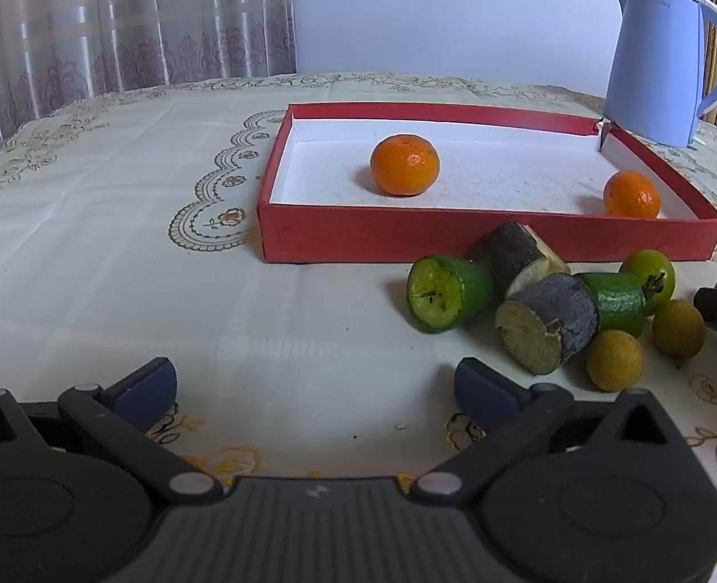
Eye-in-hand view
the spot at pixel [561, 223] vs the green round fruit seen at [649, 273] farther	The spot at pixel [561, 223].
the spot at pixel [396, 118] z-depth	0.340 m.
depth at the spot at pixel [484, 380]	0.119 m.
